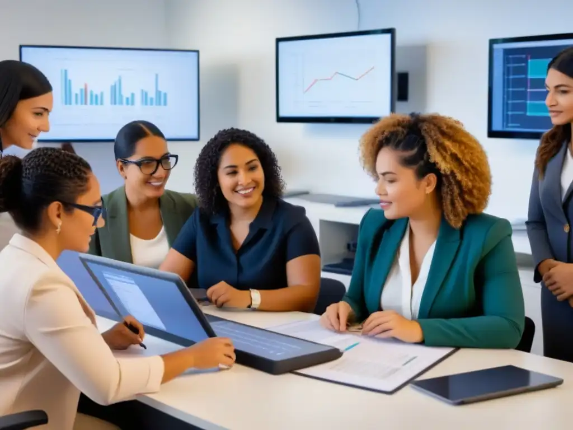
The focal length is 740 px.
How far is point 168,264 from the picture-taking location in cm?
253

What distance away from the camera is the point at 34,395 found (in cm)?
161

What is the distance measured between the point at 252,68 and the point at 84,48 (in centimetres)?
113

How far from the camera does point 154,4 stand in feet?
18.2

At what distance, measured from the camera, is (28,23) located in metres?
5.01

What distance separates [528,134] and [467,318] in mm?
1990

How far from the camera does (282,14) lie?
486 cm

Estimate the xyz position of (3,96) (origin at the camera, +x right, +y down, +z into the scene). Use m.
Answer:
(-0.89, -0.38, 2.33)

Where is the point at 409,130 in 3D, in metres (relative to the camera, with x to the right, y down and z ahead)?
(0.35, -0.24, 2.11)

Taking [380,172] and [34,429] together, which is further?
[380,172]

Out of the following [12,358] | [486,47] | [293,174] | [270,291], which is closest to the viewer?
[12,358]

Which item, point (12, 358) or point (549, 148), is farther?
point (549, 148)

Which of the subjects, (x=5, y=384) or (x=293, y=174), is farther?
(x=293, y=174)

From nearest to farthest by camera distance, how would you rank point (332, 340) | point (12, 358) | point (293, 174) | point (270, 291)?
1. point (12, 358)
2. point (332, 340)
3. point (270, 291)
4. point (293, 174)

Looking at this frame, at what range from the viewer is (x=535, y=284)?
326 cm

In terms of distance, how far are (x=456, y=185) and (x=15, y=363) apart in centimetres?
122

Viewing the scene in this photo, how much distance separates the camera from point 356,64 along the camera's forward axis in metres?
4.27

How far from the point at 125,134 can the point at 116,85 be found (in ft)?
8.07

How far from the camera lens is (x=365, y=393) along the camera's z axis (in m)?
1.56

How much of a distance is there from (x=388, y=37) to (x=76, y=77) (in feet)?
6.90

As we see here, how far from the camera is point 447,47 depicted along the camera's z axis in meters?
4.03

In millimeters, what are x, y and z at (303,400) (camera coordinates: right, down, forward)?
(35, 386, 1536)

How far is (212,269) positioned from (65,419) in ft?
2.87
